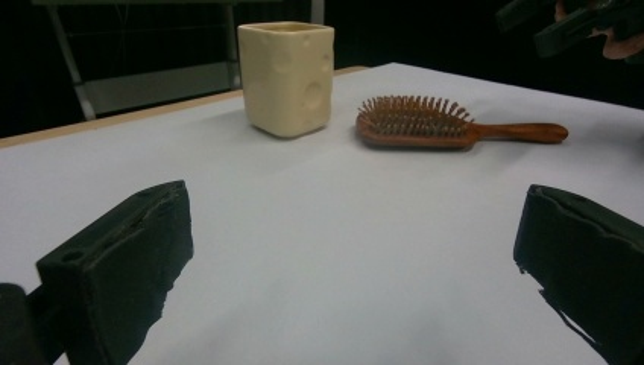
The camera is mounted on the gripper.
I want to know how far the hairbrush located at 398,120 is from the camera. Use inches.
The depth is 13.9 inches.

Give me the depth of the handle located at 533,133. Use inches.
Looks like 14.5 inches.

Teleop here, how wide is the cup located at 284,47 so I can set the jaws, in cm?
Just about 9.9 centimetres.

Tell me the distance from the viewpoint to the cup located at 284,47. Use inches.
About 12.3 inches from the camera.

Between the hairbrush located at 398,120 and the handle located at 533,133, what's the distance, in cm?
I get 15.7 centimetres.

